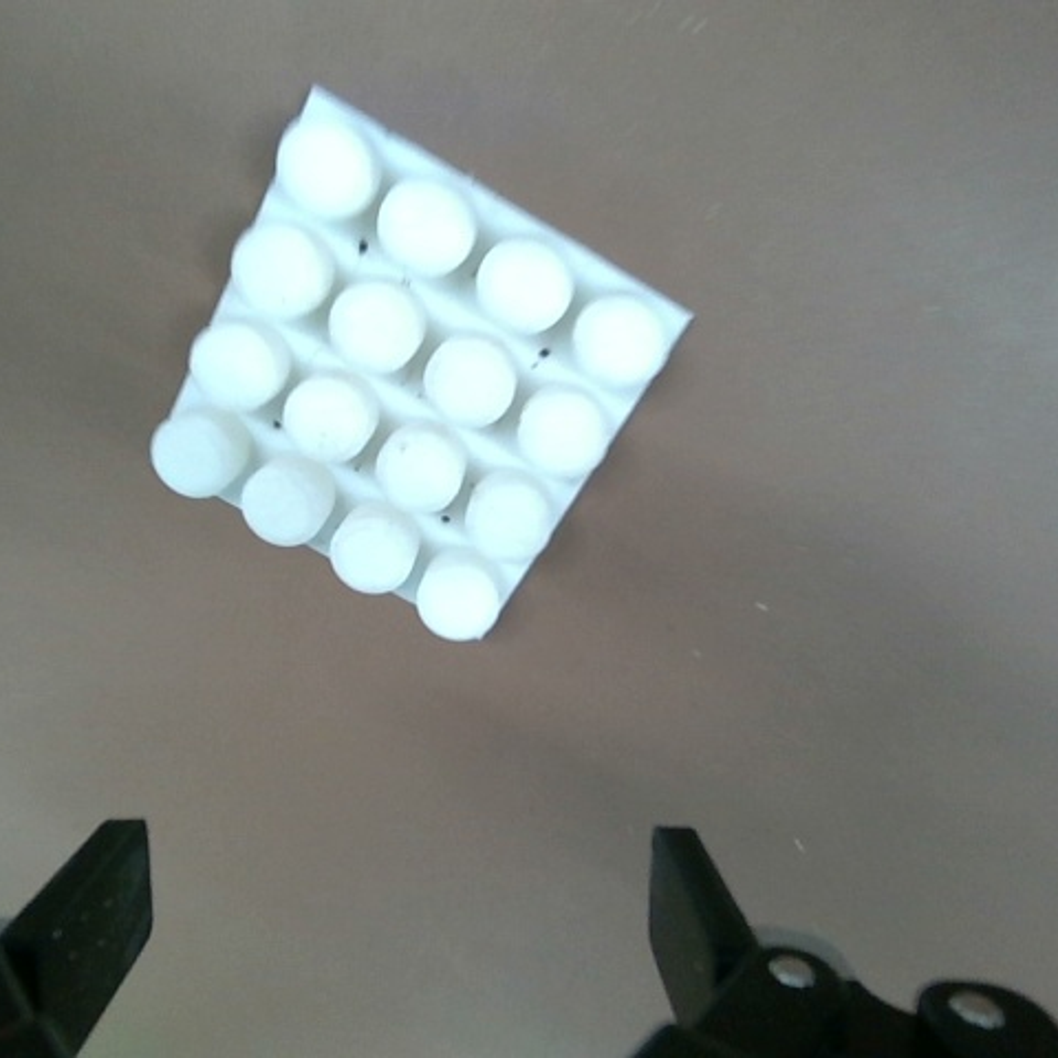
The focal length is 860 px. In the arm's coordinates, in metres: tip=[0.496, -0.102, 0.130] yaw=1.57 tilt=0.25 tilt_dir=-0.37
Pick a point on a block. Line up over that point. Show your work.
Block: at (422, 364)
Going straight down, the gripper lands at: (458, 597)
Offset right in the image ≈ -0.012 m
Offset up in the image ≈ 0.070 m
Image right, in the arm's axes = (cos(yaw), sin(yaw)) = (cos(1.57), sin(1.57)) = (0.001, 1.000)
Image up, in the arm's axes = (-sin(yaw), cos(yaw)) = (-1.000, 0.001)
Move = offset right * image right + offset up * image up = -0.012 * (0.001, 1.000) + 0.070 * (-1.000, 0.001) = (-0.070, -0.012) m
Goal = tip + move = (0.496, -0.102) + (-0.070, -0.012) = (0.426, -0.114) m
Length of the move = sqrt((-0.070)^2 + (-0.012)^2) = 0.071 m
Lined up before moving (within 0.02 m)? 0.071 >= 0.02, so no
